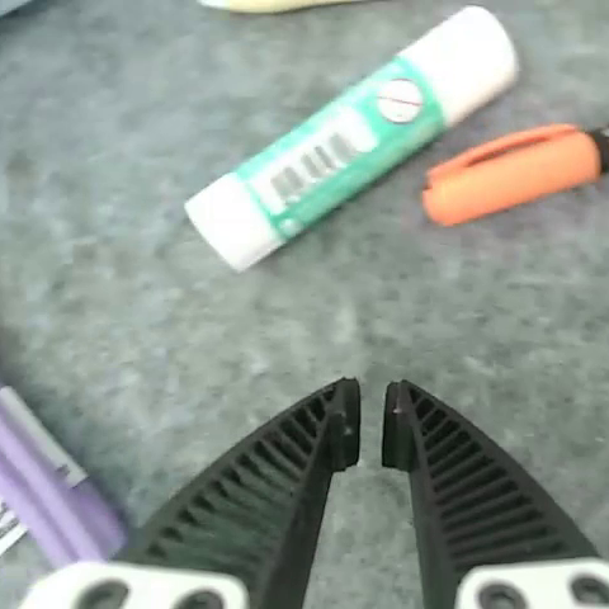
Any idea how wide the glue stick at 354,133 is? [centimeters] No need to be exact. Just about 2 centimeters.
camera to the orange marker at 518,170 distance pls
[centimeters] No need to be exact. The camera is 13 centimeters from the orange marker at 518,170.
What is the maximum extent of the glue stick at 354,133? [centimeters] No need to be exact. Roughly 8 centimeters at its longest.
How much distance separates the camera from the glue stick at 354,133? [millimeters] The camera is 126 millimeters from the glue stick at 354,133.
